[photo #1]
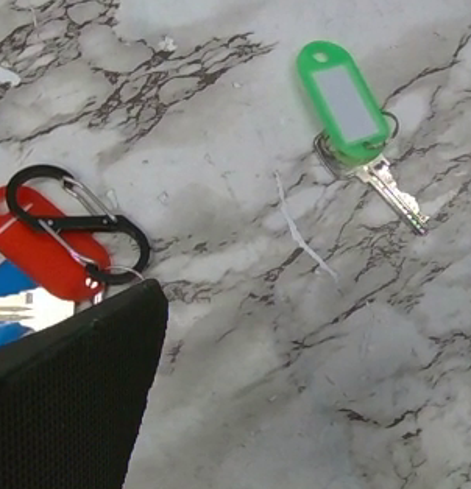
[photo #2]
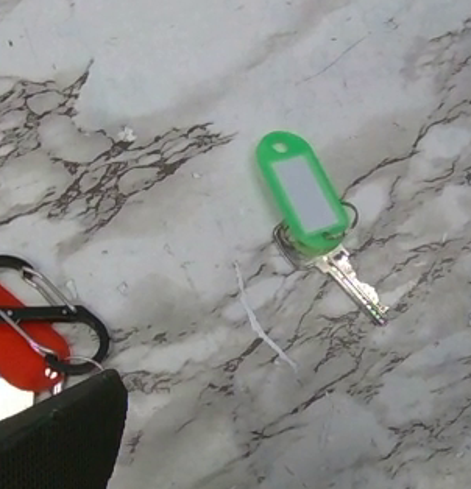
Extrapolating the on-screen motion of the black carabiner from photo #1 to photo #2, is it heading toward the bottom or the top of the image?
the bottom
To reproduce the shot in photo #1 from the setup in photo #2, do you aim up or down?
down
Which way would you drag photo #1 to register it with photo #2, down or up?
down
